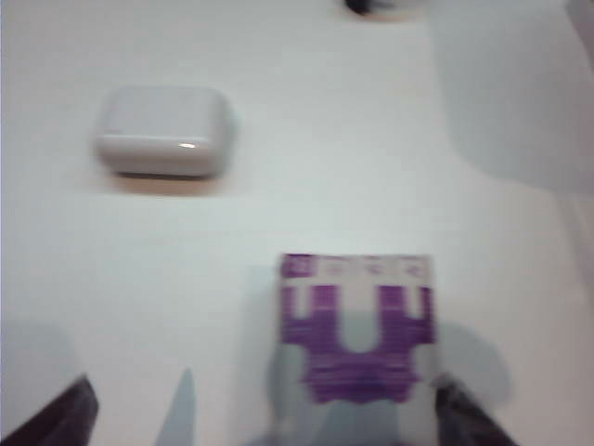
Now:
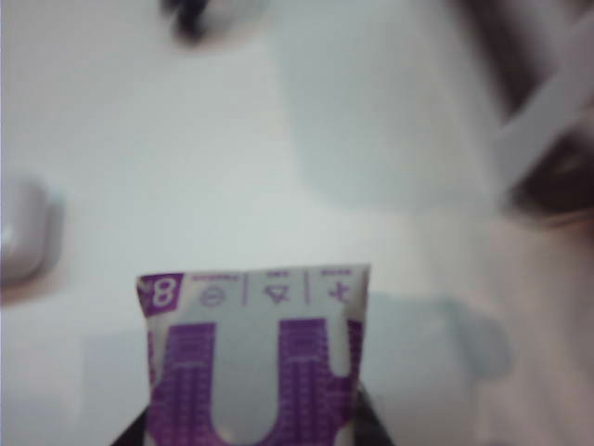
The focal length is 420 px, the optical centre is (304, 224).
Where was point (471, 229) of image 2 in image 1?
out of view
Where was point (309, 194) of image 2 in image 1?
[445, 161]
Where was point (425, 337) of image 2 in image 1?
[544, 311]
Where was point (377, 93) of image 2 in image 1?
[519, 82]
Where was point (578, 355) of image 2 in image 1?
out of view
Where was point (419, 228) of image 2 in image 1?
[549, 212]
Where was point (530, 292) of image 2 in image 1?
out of view
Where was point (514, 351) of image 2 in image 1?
out of view
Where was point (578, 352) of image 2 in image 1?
out of view
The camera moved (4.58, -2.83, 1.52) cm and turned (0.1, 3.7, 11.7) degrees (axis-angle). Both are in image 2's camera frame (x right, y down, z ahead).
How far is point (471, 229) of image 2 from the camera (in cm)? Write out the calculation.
Match in image 1: out of view, so can't triangulate
Depth by eye ≈ 18.8 cm
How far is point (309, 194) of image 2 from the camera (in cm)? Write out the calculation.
Match in image 1: (445, 161)
Lens distortion: small
Without the rotation = (445, 161) rotated by (-0.1, -3.7, -11.7) degrees = (400, 139)
Parallax in x = 400 - 309 = 91 px
Pixels from centre = 400 - 304 = 96 px
Depth = (focal length × move right - pixels from centre × move ahead) / parallax = (420 × 4.58 - 96 × 1.52) / 91 = (1923.6 - 145.92) / 91 = 1777.68 / 91 = 19.5 cm
